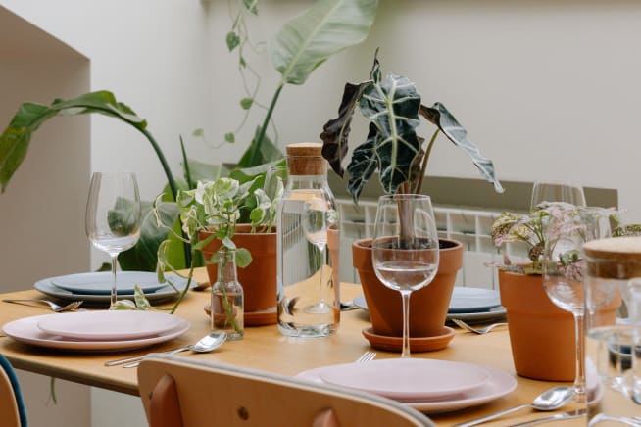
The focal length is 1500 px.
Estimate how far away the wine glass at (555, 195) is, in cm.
205.2
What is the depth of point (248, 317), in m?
2.339
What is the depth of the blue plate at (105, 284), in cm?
258.2
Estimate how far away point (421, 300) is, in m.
2.163
